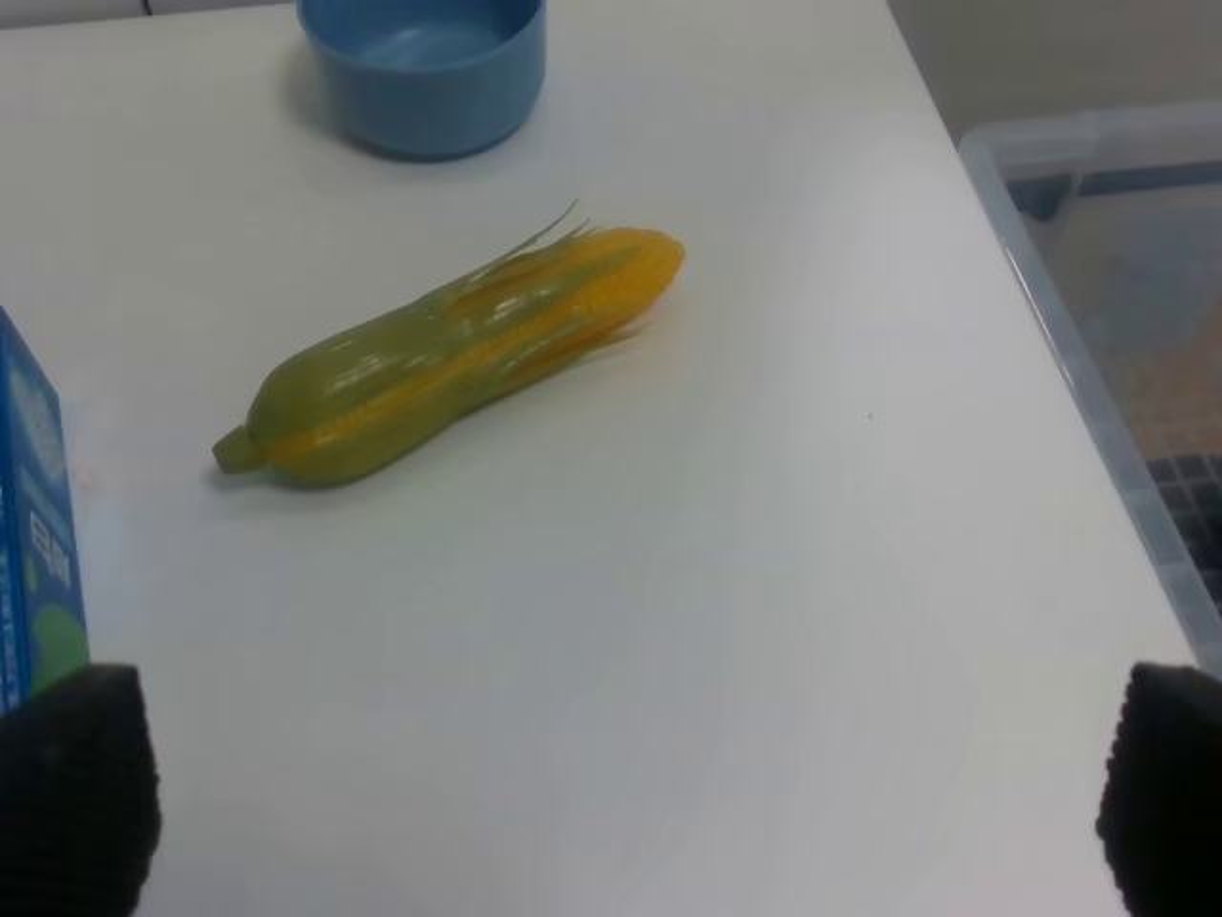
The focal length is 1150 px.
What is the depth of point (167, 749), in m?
0.38
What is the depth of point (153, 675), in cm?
39.6
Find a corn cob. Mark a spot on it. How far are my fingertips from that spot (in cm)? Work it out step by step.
Where the fingertips would meet: pixel (651, 761), depth: about 12.0 cm
Corn cob: pixel (449, 362), depth: about 43.1 cm
Ahead = object depth - fingertip depth = 43.1 - 12.0 = 31.1 cm
Right of the fingertips: about -6.3 cm
Down from the fingertips: about -7.0 cm
Total distance = sqrt(ahead^2 + right^2 + down^2) = sqrt(31.1^2 + (-6.3)^2 + (-7.0)^2) = 32.5 cm
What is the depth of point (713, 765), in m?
0.38
